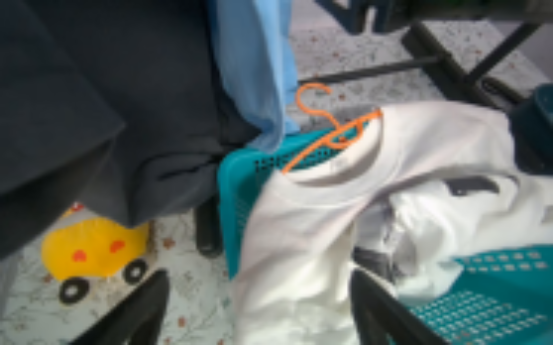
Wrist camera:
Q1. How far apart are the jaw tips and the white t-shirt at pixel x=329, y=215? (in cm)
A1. 12.9

